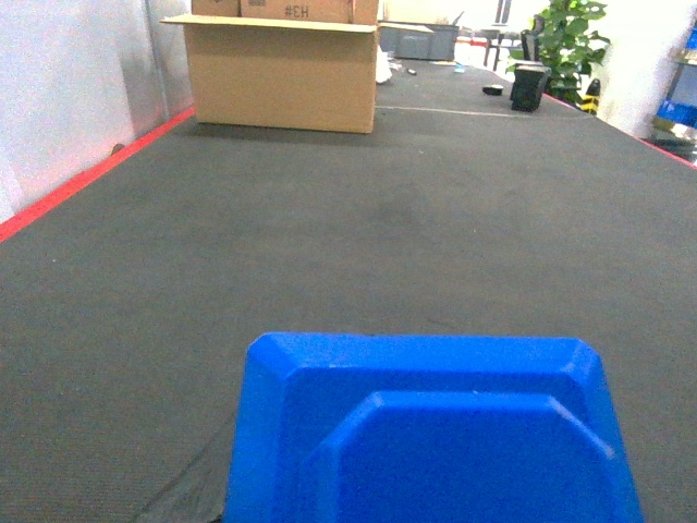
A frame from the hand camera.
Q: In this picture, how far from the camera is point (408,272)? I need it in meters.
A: Looks like 0.56 m.
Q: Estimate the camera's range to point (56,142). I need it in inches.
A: It's 30 in away.
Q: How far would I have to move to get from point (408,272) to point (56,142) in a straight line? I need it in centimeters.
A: Approximately 65 cm.
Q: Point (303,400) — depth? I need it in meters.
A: Maybe 0.08 m.
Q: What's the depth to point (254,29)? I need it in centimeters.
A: Depth: 102 cm.
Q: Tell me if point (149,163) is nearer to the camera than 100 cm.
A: yes
